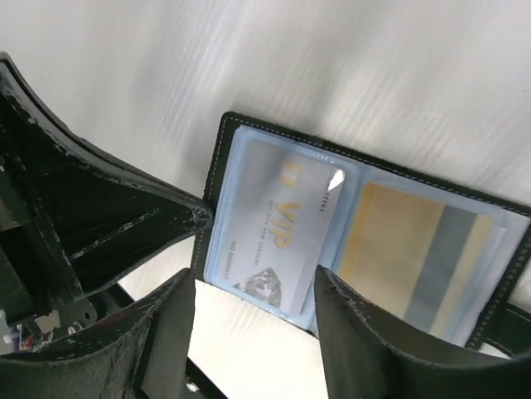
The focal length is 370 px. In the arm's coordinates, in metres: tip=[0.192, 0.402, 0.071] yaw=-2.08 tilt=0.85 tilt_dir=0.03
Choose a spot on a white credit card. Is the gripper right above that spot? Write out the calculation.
White credit card: at (281, 211)
Where the gripper would land: (307, 248)
Gap right in the picture ≈ -0.017 m
Gap up in the picture ≈ 0.019 m
Picture right, in the arm's axes = (cos(yaw), sin(yaw)) = (cos(-2.08), sin(-2.08)) = (-0.487, -0.873)
Picture up, in the arm's axes = (-sin(yaw), cos(yaw)) = (0.873, -0.487)
Move = gap right × picture right + gap up × picture up = -0.017 × (-0.487, -0.873) + 0.019 × (0.873, -0.487) = (0.025, 0.006) m
Goal = tip + move = (0.192, 0.402) + (0.025, 0.006) = (0.217, 0.408) m
Length of the move = √(0.025² + 0.006²) = 0.026 m
Lined up (within 0.02 m)? 0.026 ≥ 0.02, so no
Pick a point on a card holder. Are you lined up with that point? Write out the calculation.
Card holder: at (436, 250)
Where the gripper would land: (307, 248)
Gap right in the picture ≈ 0.063 m
Gap up in the picture ≈ 0.008 m
Picture right, in the arm's axes = (cos(yaw), sin(yaw)) = (cos(-2.08), sin(-2.08)) = (-0.487, -0.873)
Picture up, in the arm's axes = (-sin(yaw), cos(yaw)) = (0.873, -0.487)
Move = gap right × picture right + gap up × picture up = 0.063 × (-0.487, -0.873) + 0.008 × (0.873, -0.487) = (-0.024, -0.059) m
Goal = tip + move = (0.192, 0.402) + (-0.024, -0.059) = (0.168, 0.343) m
Length of the move = √((-0.024)² + (-0.059)²) = 0.064 m
Lined up (within 0.02 m)? 0.064 ≥ 0.02, so no
